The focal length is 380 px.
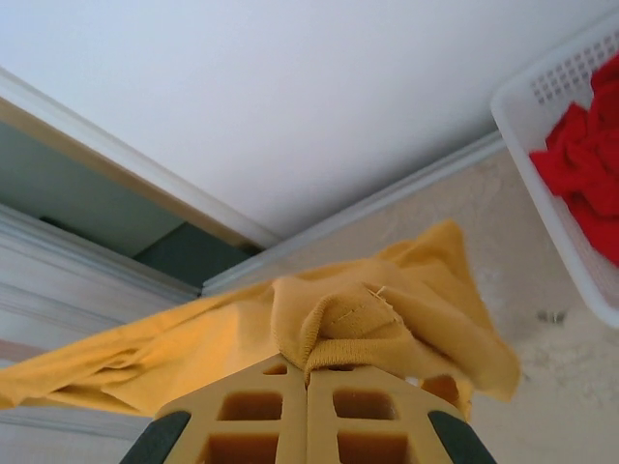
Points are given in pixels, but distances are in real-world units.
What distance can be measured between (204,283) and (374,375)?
40.58 inches

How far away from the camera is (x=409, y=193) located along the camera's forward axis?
2.216ft

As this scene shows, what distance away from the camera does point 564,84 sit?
19.14 inches

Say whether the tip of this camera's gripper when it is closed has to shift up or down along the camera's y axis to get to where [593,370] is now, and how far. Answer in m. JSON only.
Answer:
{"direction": "down", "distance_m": 0.111}

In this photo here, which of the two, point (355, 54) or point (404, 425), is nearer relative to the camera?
point (404, 425)

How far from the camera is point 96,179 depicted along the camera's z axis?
260.0cm

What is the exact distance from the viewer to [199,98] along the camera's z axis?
2.094 ft

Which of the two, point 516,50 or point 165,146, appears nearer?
point 516,50

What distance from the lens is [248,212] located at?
2.957ft

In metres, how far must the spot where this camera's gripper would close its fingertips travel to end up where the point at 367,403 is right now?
0.024

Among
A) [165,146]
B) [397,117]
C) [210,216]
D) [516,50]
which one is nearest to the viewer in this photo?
[516,50]

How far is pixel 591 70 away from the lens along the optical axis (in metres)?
0.471

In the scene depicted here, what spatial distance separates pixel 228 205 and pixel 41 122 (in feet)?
1.266

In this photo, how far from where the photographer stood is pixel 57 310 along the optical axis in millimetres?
816

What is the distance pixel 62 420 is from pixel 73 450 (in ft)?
0.208

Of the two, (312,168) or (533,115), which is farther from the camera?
(312,168)

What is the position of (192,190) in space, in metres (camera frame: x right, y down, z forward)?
(-0.254, -0.086, 0.845)

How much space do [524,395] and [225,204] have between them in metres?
0.676

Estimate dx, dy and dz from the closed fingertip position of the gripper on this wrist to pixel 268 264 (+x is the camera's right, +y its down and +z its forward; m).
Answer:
(-0.090, 0.046, 0.786)

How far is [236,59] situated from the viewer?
577 millimetres

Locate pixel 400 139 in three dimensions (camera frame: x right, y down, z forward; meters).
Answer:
(0.170, -0.164, 0.691)

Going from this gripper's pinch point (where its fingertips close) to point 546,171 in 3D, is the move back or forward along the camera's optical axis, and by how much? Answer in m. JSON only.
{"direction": "forward", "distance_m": 0.317}

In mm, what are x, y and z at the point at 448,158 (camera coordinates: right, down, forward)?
(243, -124, 655)

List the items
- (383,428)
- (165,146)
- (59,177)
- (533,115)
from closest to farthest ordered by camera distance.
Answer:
(383,428), (533,115), (165,146), (59,177)

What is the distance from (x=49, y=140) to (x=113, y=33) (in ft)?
0.948

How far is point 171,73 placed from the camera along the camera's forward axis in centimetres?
60.3

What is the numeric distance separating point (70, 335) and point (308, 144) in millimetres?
656
